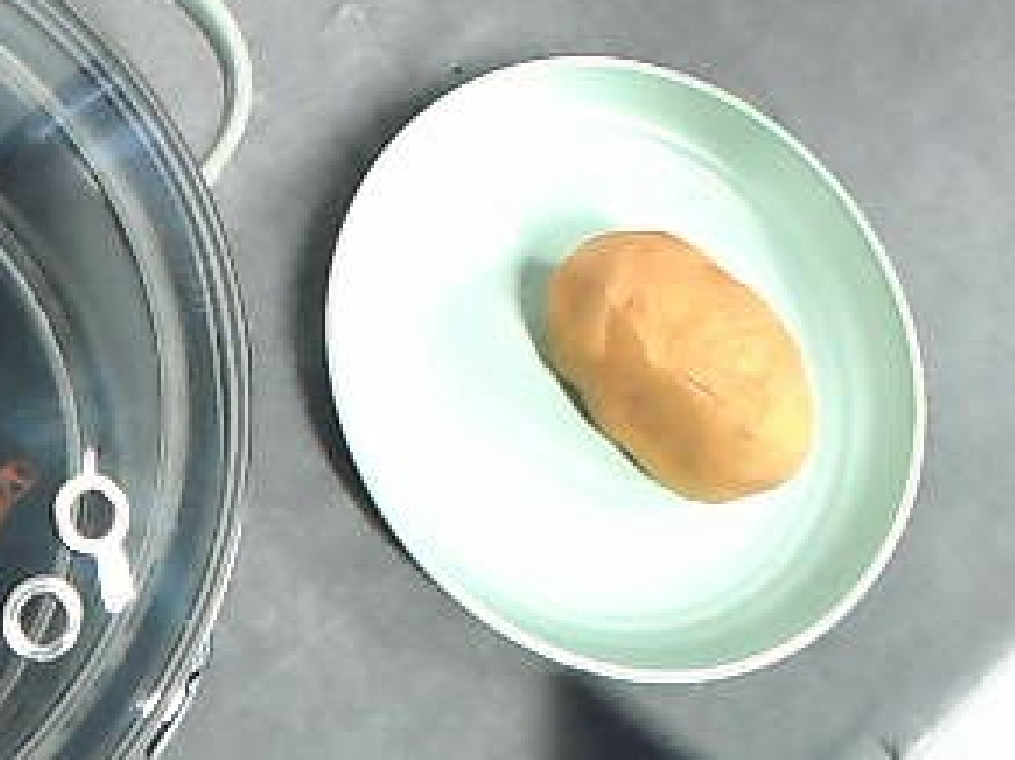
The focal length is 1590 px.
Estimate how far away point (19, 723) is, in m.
0.32
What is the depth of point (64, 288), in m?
0.41
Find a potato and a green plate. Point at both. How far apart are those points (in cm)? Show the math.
Potato: at (687, 372), depth ≈ 47.1 cm
Green plate: at (610, 576), depth ≈ 50.2 cm
Offset across the image ≈ 6.7 cm
Depth offset = 50.2 − 47.1 = 3.1 cm
Distance = √(offset across the image² + depth offset²) = √(6.7² + 3.1²) = 7.4 cm
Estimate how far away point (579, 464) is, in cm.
51.0
